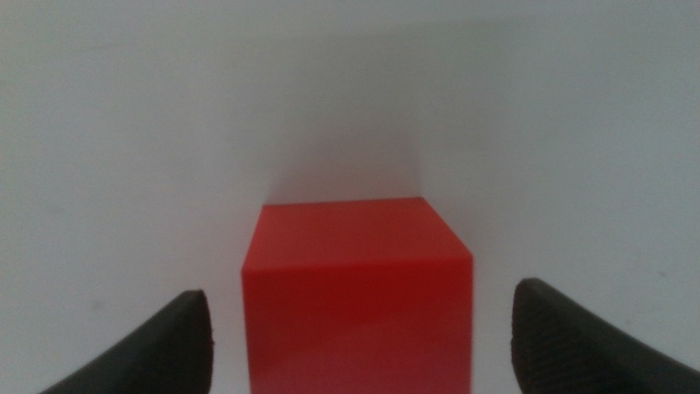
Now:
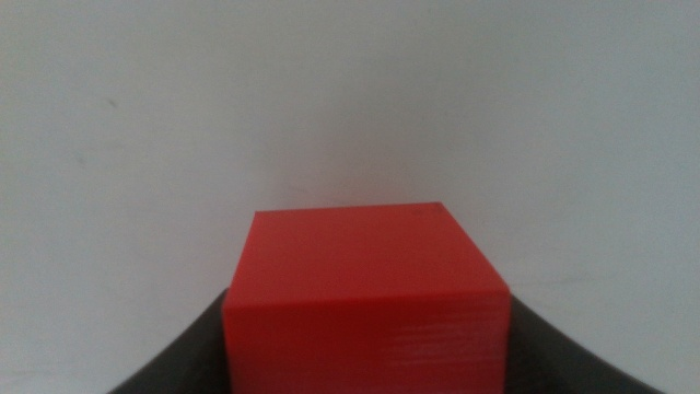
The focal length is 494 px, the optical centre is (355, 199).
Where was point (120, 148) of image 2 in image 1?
[677, 284]
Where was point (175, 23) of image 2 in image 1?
out of view
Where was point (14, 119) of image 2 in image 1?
[602, 267]
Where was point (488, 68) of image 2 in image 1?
out of view
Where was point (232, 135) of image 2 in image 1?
out of view
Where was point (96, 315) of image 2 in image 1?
out of view
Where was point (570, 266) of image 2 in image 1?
out of view
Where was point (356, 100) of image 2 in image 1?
out of view
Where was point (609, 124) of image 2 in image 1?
out of view
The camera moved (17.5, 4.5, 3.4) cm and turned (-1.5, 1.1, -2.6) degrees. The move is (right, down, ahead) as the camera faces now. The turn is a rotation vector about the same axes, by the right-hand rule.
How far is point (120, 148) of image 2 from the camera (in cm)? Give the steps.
In image 1: (677, 284)
Lens distortion: small
Without the rotation = (677, 284) rotated by (1.5, -1.1, 2.6) degrees = (658, 284)
Disparity in x = 658 - 120 = 538 px
Pixels from centre = 658 - 355 = 303 px
Depth = (focal length × move right - pixels from centre × move ahead) / disparity = (494 × 17.5 - 303 × 3.4) / 538 = (8645 - 1030.2) / 538 = 7614.8 / 538 = 14.2 cm
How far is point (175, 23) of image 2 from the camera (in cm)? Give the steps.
In image 1: out of view, so can't triangulate
Depth by eye ≈ 13.6 cm
